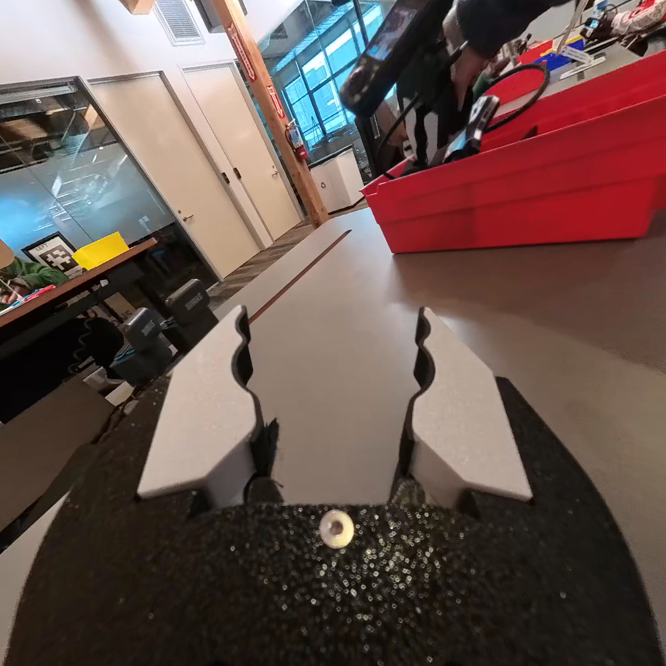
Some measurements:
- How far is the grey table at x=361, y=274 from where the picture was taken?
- 16.6 inches
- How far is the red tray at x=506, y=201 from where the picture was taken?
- 10.9 inches
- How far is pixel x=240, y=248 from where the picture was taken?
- 172.6 inches
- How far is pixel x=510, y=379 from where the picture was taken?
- 7.3 inches
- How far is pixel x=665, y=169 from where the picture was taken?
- 7.8 inches
